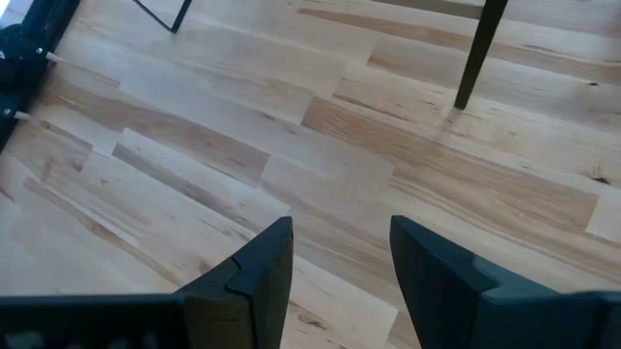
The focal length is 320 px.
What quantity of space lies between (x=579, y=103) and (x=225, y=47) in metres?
0.399

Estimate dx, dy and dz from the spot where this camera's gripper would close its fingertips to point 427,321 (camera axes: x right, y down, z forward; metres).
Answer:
(0.018, 0.019, -0.029)

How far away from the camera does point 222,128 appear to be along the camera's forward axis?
0.389 meters

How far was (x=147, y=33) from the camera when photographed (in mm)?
459

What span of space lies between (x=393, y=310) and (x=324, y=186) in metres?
0.140

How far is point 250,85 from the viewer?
15.34 inches

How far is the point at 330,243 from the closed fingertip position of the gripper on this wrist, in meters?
0.223

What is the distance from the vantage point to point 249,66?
0.396 meters

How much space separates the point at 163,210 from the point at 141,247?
54mm

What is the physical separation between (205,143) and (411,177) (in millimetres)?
251

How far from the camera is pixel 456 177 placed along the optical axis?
305 mm

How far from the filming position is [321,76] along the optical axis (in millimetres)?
366

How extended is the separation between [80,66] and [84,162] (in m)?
0.163

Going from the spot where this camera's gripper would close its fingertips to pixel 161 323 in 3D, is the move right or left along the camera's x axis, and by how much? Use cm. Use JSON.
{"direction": "left", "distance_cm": 2.8}

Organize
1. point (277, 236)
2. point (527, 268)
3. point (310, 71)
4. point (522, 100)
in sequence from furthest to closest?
point (310, 71) → point (522, 100) → point (527, 268) → point (277, 236)

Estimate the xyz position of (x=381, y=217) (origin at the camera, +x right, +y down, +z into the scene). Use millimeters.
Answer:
(65, 43, 317)

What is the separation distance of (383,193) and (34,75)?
57.1 cm

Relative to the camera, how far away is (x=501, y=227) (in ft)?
0.941

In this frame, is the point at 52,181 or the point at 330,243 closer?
the point at 330,243

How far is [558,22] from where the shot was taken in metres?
0.308

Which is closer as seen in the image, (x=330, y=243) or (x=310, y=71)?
(x=330, y=243)

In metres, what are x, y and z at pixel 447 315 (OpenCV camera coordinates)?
(0.029, 0.032, 0.070)

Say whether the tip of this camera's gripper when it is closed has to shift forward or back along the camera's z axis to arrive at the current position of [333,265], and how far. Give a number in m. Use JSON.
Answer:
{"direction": "forward", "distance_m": 0.211}

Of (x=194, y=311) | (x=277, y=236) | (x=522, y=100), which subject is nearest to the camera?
(x=194, y=311)

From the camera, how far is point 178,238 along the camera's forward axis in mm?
376

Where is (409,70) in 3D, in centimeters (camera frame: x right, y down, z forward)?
(10.0, -11.4, 33.9)
